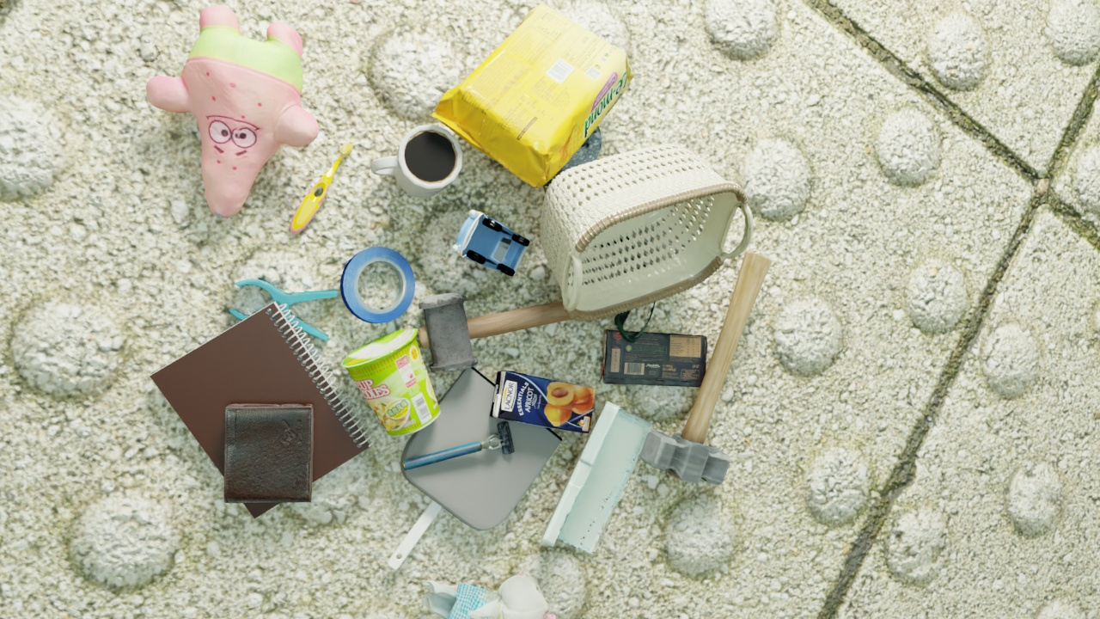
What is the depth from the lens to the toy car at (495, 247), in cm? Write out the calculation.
Opposite edges: (460, 228), (520, 258)
Actual size across the view ≈ 8.2 cm
Apparent size = √((520 - 460)² + (258 - 228)²) = 67 px
Focal length ≈ 790 px
Distance from the camera = focal length · actual size / apparent size = 790 · 8.2 / 67 = 96.7 cm
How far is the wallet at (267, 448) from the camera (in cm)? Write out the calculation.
Opposite edges: (267, 404), (267, 503)
Actual size across the view ≈ 11.6 cm
Apparent size = 503 - 404 = 99 px
Distance from the camera = focal length · actual size / apparent size = 790 · 11.6 / 99 = 92.6 cm
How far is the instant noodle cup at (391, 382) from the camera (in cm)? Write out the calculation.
Opposite edges: (375, 339), (420, 429)
Actual size across the view ≈ 12.2 cm
Apparent size = √((420 - 375)² + (429 - 339)²) = 101 px
Distance from the camera = focal length · actual size / apparent size = 790 · 12.2 / 101 = 95.4 cm
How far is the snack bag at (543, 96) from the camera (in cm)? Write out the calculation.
Opposite edges: (582, 25), (485, 154)
Actual size across the view ≈ 19.5 cm
Apparent size = √((582 - 485)² + (154 - 25)²) = 161 px
Distance from the camera = focal length · actual size / apparent size = 790 · 19.5 / 161 = 95.7 cm
